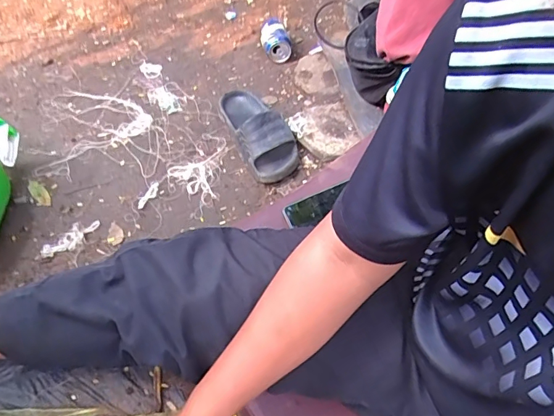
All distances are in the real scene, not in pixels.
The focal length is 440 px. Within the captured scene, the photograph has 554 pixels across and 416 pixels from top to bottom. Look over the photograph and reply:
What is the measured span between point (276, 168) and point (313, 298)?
0.450m

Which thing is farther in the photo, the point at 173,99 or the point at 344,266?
the point at 173,99

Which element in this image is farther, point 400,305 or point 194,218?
point 194,218

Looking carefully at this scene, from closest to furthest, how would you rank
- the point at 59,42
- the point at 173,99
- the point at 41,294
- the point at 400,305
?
the point at 400,305 < the point at 41,294 < the point at 173,99 < the point at 59,42

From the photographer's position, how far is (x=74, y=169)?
0.889 metres

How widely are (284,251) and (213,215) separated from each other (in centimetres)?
34.9

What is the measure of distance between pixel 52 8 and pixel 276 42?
0.688 metres

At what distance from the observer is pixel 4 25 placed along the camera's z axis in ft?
3.961

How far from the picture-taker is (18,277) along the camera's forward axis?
0.753 meters

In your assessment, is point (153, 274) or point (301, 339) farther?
point (153, 274)

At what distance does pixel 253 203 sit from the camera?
33.09 inches

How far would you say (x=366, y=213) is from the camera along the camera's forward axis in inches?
14.95

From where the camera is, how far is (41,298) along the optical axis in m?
0.544

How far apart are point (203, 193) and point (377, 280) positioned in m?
0.494

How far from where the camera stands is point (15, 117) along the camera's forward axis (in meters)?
0.996

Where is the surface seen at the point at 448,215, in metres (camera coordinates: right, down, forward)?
(0.137, 0.006, 0.354)

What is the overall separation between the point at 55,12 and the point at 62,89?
352mm

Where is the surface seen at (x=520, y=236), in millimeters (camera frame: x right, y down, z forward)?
(158, 19, 288)

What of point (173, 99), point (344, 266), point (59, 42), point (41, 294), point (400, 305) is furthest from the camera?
point (59, 42)

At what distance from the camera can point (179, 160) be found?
907 mm

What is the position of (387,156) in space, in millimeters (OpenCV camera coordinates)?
(86, -40, 348)

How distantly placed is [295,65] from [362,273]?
76.7 centimetres

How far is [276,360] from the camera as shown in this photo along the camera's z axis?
451 mm
